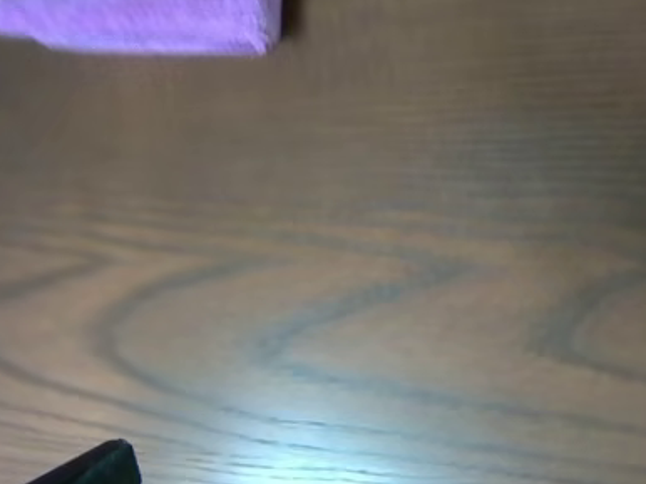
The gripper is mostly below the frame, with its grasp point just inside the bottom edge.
Counting only the direction the gripper points, the purple cloth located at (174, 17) is ahead of the jaw tips by 248 mm.
In the wrist camera view, aligning the jaws with the purple cloth takes a move of 120 mm left and 80 mm up.
